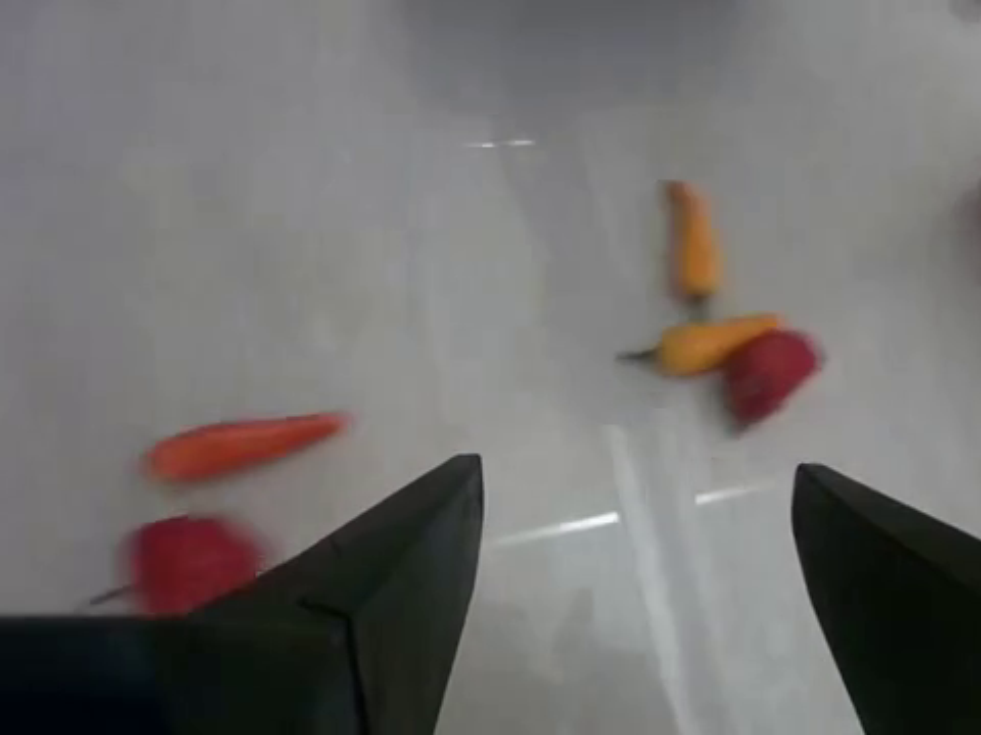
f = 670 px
Would an arrow drawn from the gripper pointing toward the berry at pixel (x=184, y=556) aim to the right or left?
left
If the image were mirrored left to right before planning, on which side, left or right, would the red chili at pixel (x=244, y=444) appear?
right
If you crop this photo from the bottom edge upward, is the berry at pixel (x=184, y=556) the last of the two to be cut away, compared with the red chili at pixel (x=244, y=444)?
no
